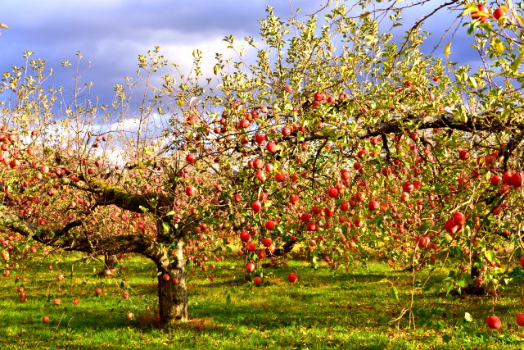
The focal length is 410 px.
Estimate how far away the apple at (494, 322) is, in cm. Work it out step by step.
Endpoints: (486, 322), (501, 322)
Real span ≈ 13.1 cm
Span in the image = 501 − 486 = 15 px
Distance from the camera = focal length × real span ÷ span in the image = 410 × 13.1 ÷ 15 = 358.1 cm
